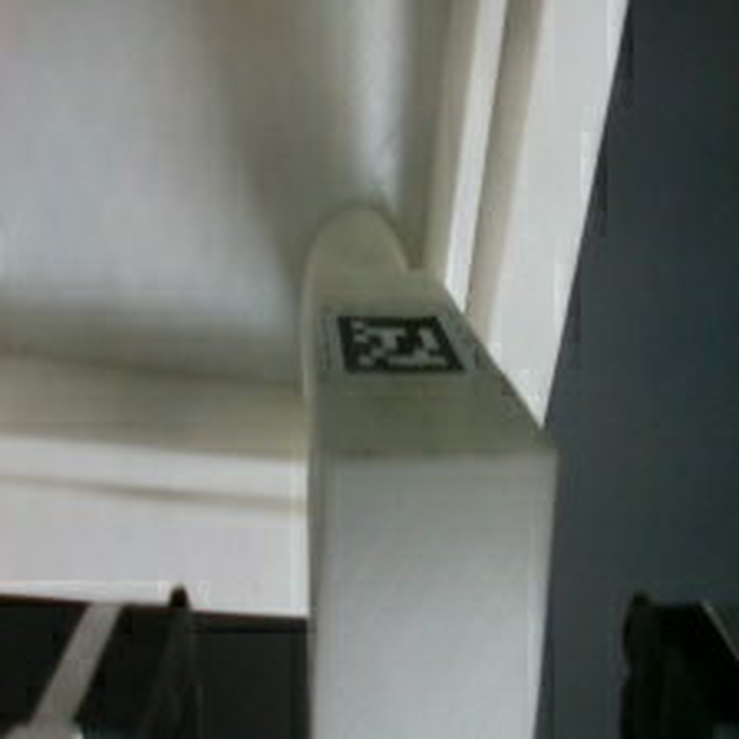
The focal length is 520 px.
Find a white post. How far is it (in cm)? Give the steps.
Position in the image: (433, 483)
Opposite edges: (311, 475), (552, 475)
Size in the image = 552 - 311 = 241 px
Physical size ≈ 3.0 cm
Depth = focal length * physical size / size in the image = 520 * 3.0 / 241 = 6.5 cm
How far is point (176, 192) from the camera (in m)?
0.14
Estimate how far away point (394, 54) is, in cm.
14.4
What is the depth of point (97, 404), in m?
0.14
